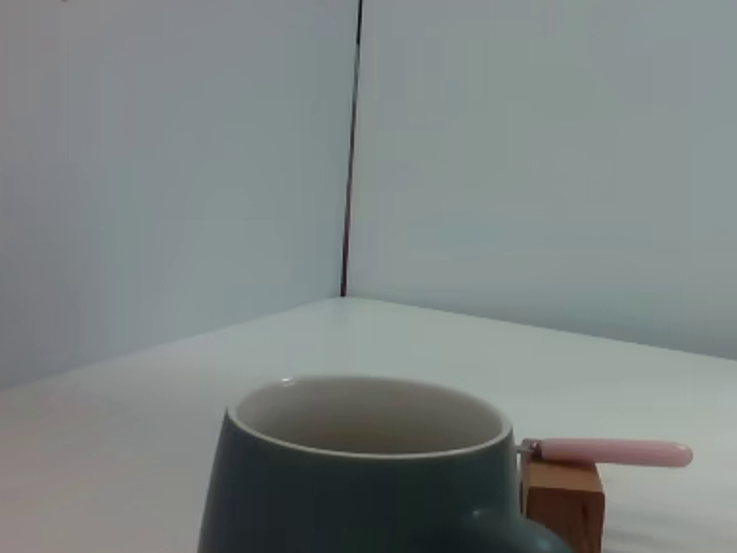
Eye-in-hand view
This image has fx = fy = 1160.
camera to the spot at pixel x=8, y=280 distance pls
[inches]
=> ~24.2 in
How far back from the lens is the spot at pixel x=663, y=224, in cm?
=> ~84.1 cm
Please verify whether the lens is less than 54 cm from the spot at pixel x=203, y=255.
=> no
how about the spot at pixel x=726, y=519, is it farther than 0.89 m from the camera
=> no
